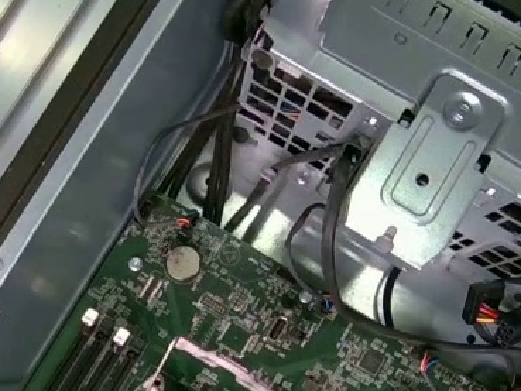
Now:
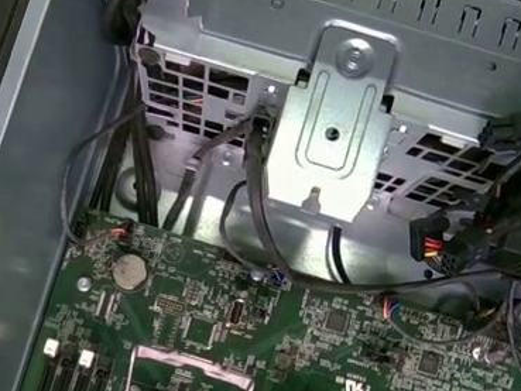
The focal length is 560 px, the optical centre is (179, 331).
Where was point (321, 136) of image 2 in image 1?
[410, 178]
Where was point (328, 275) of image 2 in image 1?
[373, 315]
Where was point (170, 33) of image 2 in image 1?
[287, 42]
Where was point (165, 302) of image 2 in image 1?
[210, 302]
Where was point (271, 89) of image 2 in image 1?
[372, 121]
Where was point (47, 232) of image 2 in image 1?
[113, 204]
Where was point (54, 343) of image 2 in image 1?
[94, 314]
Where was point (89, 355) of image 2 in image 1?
[125, 333]
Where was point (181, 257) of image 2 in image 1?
[236, 262]
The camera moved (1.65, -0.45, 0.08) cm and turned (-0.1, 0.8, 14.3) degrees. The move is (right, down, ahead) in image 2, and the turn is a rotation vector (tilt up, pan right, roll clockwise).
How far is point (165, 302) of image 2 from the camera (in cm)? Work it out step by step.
Match in image 1: (210, 302)
Lens distortion: small
Corrected for the turn = (210, 302) rotated by (0.1, -0.8, -14.3) degrees = (194, 295)
Shift in x = 194 − 165 = 29 px
Pixels from centre = 194 − 179 = 15 px
Depth = (focal length × move right − pixels from centre × move ahead) ÷ shift = (560 × 1.65 − 15 × 0.08) ÷ 29 = (924 − 1.2) ÷ 29 = 922.8 ÷ 29 = 31.8 cm
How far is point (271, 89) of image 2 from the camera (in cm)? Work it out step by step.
Match in image 1: (372, 121)
Lens distortion: small
Corrected for the turn = (372, 121) rotated by (0.1, -0.8, -14.3) degrees = (306, 81)
Shift in x = 306 − 271 = 35 px
Pixels from centre = 306 − 179 = 127 px
Depth = (focal length × move right − pixels from centre × move ahead) ÷ shift = (560 × 1.65 − 127 × 0.08) ÷ 35 = (924 − 10.16) ÷ 35 = 913.84 ÷ 35 = 26.1 cm
